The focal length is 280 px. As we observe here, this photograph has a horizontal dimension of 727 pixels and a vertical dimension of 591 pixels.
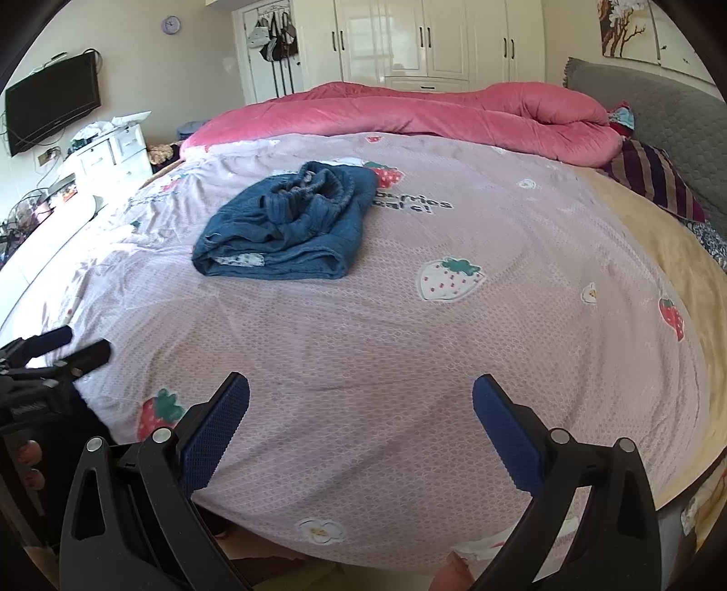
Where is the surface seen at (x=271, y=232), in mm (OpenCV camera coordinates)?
(-85, -64, 253)

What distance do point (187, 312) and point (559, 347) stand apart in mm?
329

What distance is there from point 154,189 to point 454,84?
2605mm

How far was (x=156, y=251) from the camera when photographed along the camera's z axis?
34.4 centimetres

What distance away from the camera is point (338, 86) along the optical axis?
4.225 feet

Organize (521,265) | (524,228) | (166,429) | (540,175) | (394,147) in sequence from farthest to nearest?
(394,147) > (540,175) > (524,228) > (521,265) > (166,429)

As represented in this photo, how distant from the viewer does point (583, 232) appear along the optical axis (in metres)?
0.274

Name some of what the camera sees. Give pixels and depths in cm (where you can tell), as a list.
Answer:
- striped pillow (654,182)
- grey headboard (645,96)
- wall TV (50,105)
- rolled pink duvet (432,114): 60.5 cm
- white dresser (114,155)

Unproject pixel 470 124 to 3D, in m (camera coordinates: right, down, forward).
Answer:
(0.290, -0.465, 0.594)

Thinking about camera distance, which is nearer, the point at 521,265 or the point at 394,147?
the point at 521,265

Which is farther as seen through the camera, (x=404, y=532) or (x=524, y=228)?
(x=524, y=228)

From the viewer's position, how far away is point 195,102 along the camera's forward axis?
188.1 centimetres

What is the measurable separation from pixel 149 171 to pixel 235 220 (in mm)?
1847

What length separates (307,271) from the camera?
0.829 feet

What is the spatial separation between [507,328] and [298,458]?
0.170 metres

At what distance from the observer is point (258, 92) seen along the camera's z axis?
8.627 feet

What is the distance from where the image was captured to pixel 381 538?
0.120 metres

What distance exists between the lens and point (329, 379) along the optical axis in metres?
0.176
